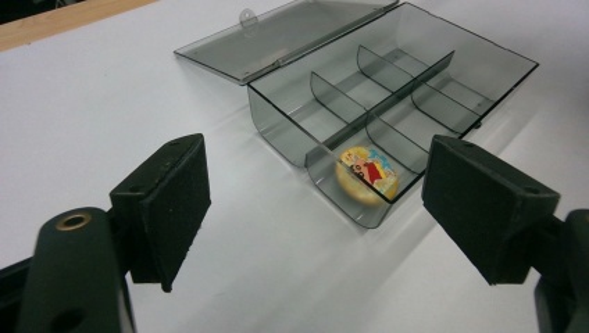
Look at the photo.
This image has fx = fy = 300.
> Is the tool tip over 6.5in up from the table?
No
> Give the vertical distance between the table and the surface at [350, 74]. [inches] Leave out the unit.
0.0
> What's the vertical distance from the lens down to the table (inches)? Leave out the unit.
7.0
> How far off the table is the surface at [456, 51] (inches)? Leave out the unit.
1.0
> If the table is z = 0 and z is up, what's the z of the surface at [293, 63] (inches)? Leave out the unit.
1.7
